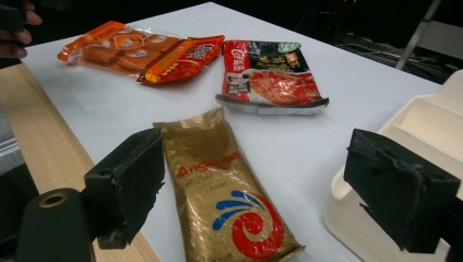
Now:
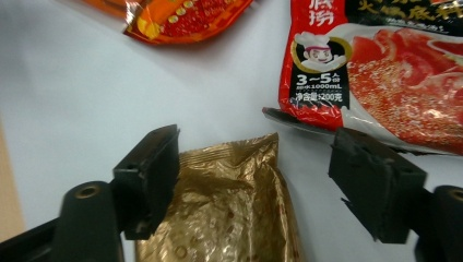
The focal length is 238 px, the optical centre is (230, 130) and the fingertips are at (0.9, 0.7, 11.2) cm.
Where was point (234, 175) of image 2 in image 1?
[205, 127]
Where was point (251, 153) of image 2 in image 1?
[212, 117]
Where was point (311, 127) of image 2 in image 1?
[236, 101]
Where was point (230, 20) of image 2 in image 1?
[195, 72]
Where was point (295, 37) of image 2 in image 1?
[227, 74]
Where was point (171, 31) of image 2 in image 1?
[164, 78]
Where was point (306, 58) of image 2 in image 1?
[232, 81]
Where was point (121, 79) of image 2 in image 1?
[138, 101]
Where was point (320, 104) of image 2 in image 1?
[239, 93]
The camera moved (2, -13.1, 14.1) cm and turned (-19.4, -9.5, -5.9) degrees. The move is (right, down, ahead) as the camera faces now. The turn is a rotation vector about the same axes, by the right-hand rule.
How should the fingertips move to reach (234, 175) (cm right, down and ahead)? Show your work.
Match in image 1: (205, 127)
Lens distortion: small
Corrected for the turn = (205, 127) rotated by (19.4, 9.5, 5.9) degrees = (249, 42)
Disparity in y = 42 - 175 = -133 px
Pixels from centre = 42 - 130 = -88 px
Depth = (focal length * move down - pixels from centre * move ahead) / disparity = (238 * (-13.1) - (-88) * 14.1) / (-133) = (-3117.8 - (-1240.8)) / (-133) = -1877 / (-133) = 14.1 cm
Right of the camera = (x - centre x) * depth / focal length = (234 - 230) * 14.1 / 238 = 0.2 cm
Down from the camera = (y - centre y) * depth / focal length = (175 - 130) * 14.1 / 238 = 2.7 cm
From the fingertips = (right, down, depth) - fingertips = (0.2, 2.7, 14.1) - (0.9, 0.7, 11.2) = (-0.7, 2.0, 2.9) cm
Between the fingers? no
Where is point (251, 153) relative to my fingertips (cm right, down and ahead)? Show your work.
Match in image 1: (212, 117)
Lens distortion: small
Corrected for the turn = (212, 117) rotated by (19.4, 9.5, 5.9) degrees = (258, 31)
Disparity in y = 31 - 153 = -122 px
Pixels from centre = 31 - 130 = -99 px
Depth = (focal length * move down - pixels from centre * move ahead) / disparity = (238 * (-13.1) - (-99) * 14.1) / (-122) = (-3117.8 - (-1395.9)) / (-122) = -1721.9 / (-122) = 14.1 cm
Right of the camera = (x - centre x) * depth / focal length = (251 - 230) * 14.1 / 238 = 1.2 cm
Down from the camera = (y - centre y) * depth / focal length = (153 - 130) * 14.1 / 238 = 1.4 cm
From the fingertips = (right, down, depth) - fingertips = (1.2, 1.4, 14.1) - (0.9, 0.7, 11.2) = (0.3, 0.7, 2.9) cm
Between the fingers? no
